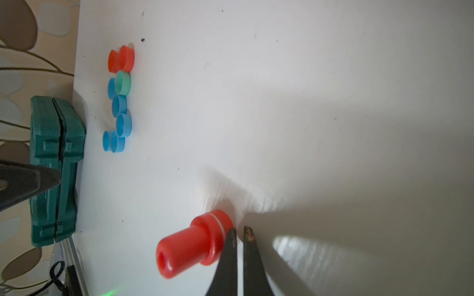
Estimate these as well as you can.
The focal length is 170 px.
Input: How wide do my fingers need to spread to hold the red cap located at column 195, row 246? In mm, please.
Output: 23 mm
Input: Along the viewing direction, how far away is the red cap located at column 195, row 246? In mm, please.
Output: 84 mm
